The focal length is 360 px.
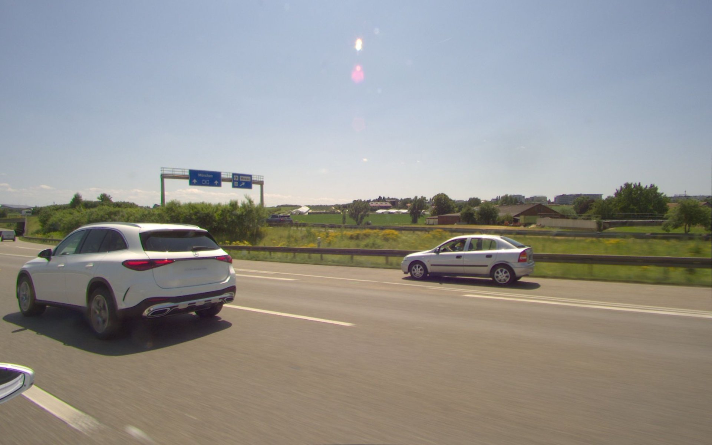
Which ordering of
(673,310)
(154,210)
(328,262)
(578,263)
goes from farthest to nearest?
1. (154,210)
2. (328,262)
3. (578,263)
4. (673,310)

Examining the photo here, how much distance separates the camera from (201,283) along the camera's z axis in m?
4.39

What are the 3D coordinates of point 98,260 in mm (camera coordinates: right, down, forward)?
(-3827, 450, 5395)

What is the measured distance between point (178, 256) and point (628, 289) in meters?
11.3

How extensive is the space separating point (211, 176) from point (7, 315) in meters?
57.7

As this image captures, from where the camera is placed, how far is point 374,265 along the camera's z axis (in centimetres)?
1627

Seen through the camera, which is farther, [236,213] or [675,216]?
[675,216]

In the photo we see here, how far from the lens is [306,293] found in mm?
9375

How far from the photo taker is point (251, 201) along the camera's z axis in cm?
3351

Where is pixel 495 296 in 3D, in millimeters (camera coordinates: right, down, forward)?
(3373, 1577, 8831)

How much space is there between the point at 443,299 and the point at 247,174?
61.4 m

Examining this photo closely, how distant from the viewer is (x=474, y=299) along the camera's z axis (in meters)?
8.42

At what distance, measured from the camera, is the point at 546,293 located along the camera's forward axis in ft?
30.9

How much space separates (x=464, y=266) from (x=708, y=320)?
540cm

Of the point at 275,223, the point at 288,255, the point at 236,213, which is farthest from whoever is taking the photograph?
the point at 275,223

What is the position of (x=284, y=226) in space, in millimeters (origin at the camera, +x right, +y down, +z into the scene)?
(-6992, -307, 35588)

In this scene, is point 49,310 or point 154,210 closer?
point 49,310

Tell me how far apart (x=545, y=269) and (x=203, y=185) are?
194 feet

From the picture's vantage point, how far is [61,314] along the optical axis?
19.3 ft

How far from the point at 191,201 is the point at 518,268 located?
33231 millimetres

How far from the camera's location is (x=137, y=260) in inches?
189

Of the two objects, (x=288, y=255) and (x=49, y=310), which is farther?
(x=288, y=255)

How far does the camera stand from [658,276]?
1106 cm
